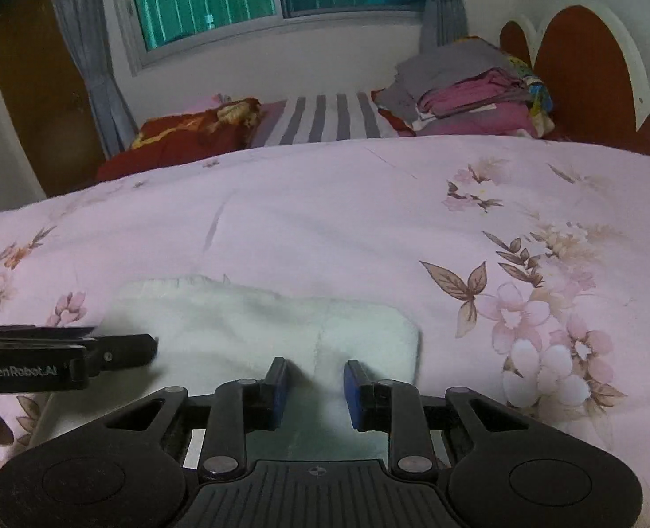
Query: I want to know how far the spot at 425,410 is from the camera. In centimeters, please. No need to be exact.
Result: 8 centimeters
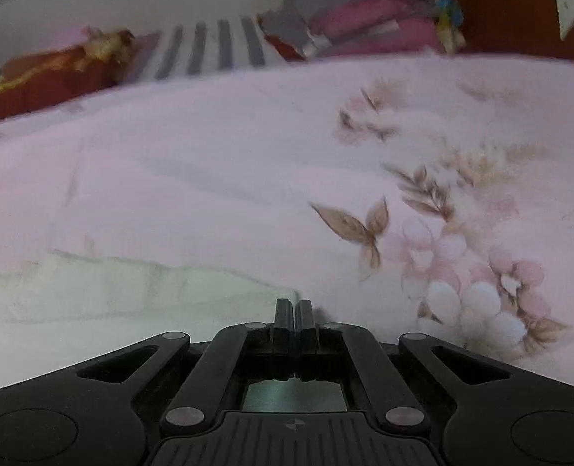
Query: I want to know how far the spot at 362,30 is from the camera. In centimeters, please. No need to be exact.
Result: 100 centimeters
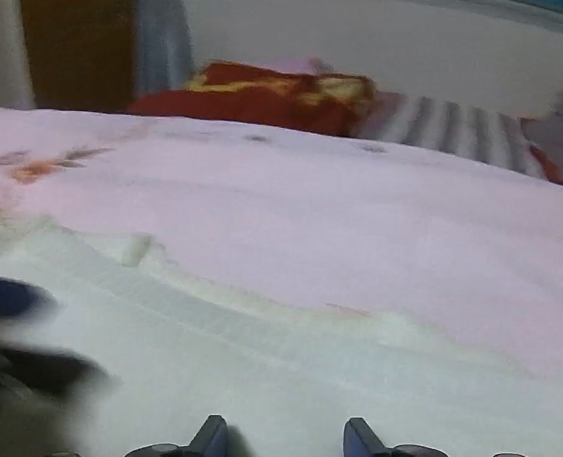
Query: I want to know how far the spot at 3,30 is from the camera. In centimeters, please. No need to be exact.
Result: 210 centimeters
